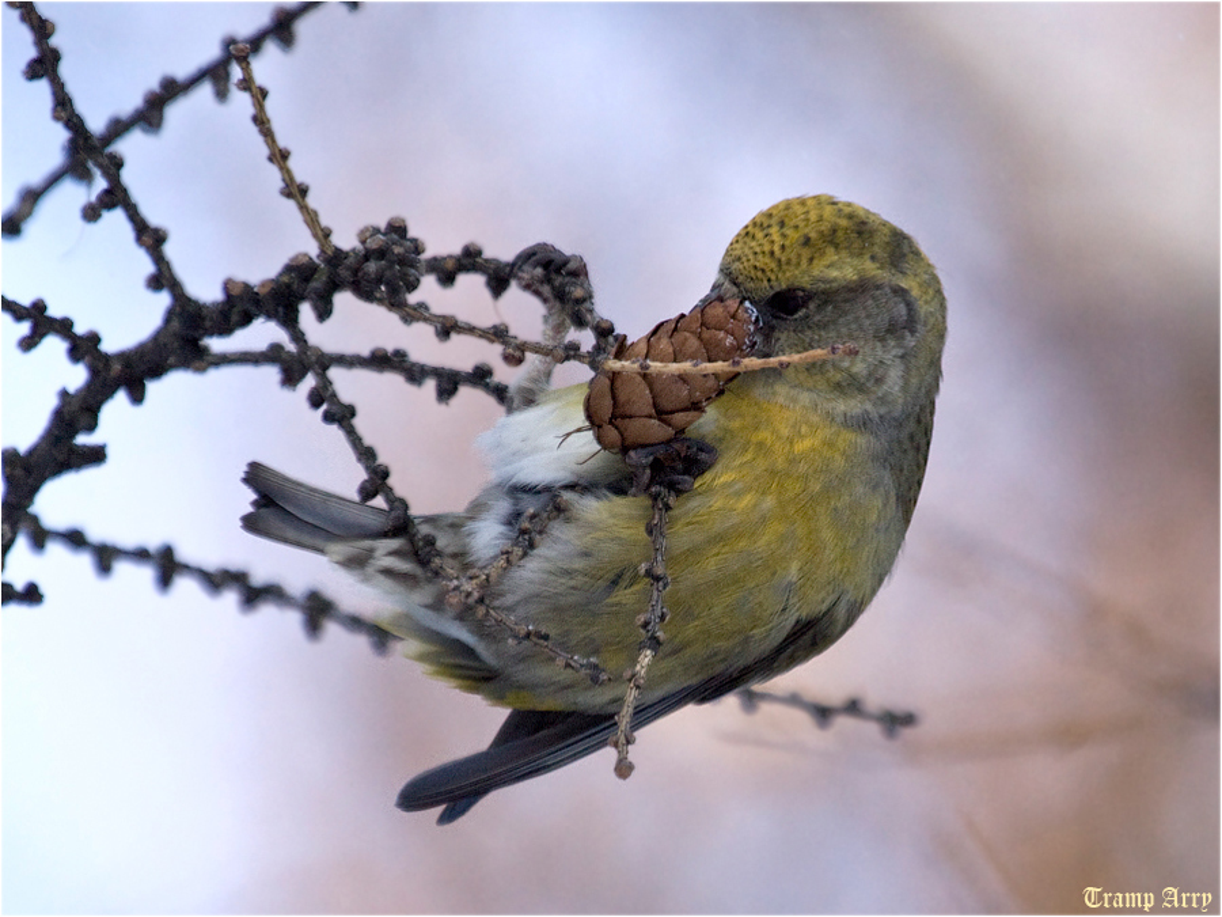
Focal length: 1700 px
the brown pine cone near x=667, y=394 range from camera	214 millimeters
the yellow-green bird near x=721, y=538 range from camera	243 millimeters
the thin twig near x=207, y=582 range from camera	209 millimeters
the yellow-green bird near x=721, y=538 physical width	51 millimeters
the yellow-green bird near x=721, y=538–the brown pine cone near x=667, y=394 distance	36 millimeters
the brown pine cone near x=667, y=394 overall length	26 millimeters
